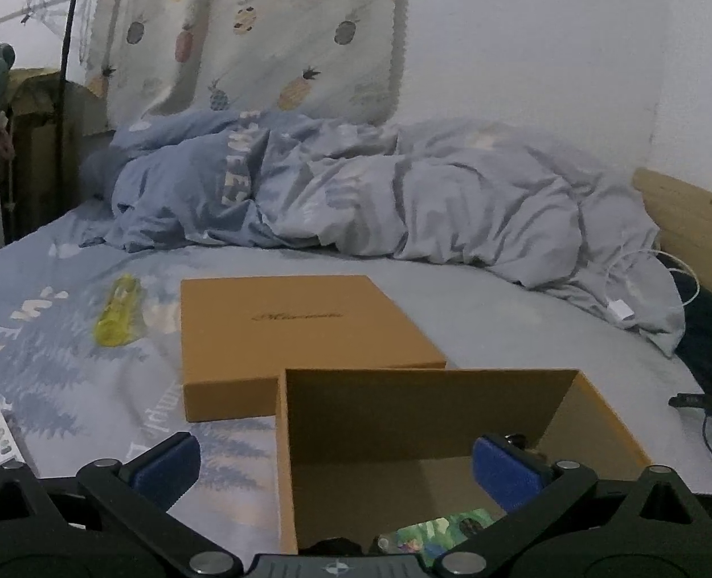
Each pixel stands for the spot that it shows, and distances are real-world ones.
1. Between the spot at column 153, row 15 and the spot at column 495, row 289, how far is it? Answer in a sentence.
Measured in 3D, the distance from the spot at column 495, row 289 to the spot at column 153, row 15 is 1.366 m.
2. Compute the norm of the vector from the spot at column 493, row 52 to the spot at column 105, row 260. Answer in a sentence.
From the spot at column 493, row 52 to the spot at column 105, row 260 it is 1.261 m.
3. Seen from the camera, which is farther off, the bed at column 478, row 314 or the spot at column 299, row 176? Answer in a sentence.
Depth comparison of the bed at column 478, row 314 and the spot at column 299, row 176: the farther is the spot at column 299, row 176.
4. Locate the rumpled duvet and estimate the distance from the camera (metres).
column 384, row 193, 0.896 m
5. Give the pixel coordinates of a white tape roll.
I can't tell, because I don't see any white tape roll.
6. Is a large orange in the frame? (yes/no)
no
